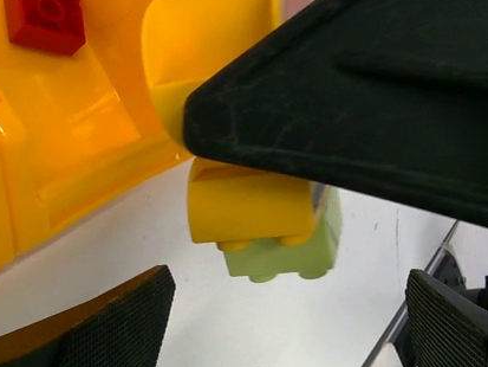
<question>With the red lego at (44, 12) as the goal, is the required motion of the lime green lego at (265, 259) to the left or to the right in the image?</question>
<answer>left</answer>
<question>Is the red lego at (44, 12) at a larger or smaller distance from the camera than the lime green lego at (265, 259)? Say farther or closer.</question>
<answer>farther</answer>
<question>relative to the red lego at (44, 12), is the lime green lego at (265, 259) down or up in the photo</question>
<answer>down</answer>
